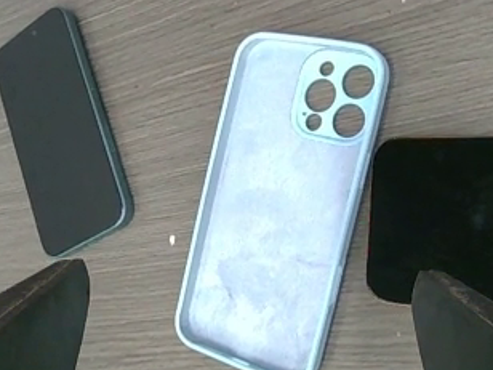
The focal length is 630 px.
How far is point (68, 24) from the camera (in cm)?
38.0
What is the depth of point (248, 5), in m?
0.333
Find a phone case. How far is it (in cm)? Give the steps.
Pixel: (285, 175)
Edges: (239, 368), (319, 39)
Size in pixels = √((319 − 239)² + (368 − 39)²) = 339 px
Real size ≈ 16.9 cm
Depth = focal length × real size ÷ size in pixels = 630 × 16.9 ÷ 339 = 31.4 cm
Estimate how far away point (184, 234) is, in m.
0.345
